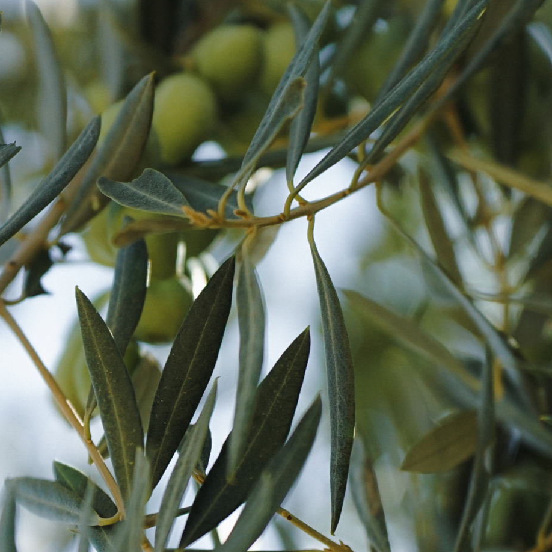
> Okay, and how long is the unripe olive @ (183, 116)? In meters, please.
Roughly 0.022 meters
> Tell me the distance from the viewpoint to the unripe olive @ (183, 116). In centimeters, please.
Roughly 28.4 centimeters
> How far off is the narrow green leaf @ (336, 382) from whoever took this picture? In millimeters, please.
Roughly 208 millimeters
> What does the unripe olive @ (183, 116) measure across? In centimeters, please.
Roughly 1.5 centimeters
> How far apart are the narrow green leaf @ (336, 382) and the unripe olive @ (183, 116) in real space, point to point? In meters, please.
Roughly 0.099 meters
